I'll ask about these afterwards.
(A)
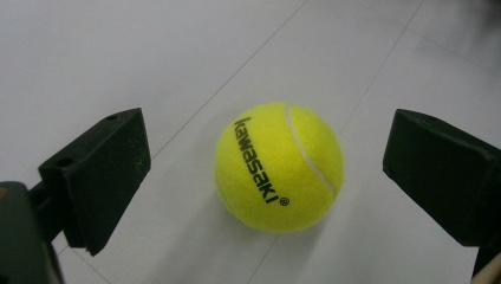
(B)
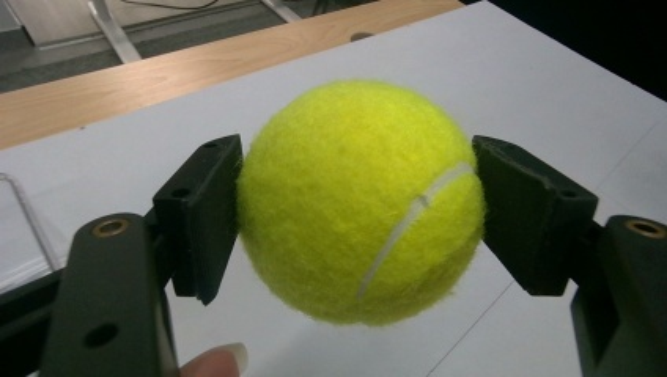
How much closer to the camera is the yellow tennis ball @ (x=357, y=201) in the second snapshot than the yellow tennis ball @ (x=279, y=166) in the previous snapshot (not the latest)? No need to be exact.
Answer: 3 centimeters
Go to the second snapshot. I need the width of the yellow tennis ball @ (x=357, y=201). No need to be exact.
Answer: 7 centimeters
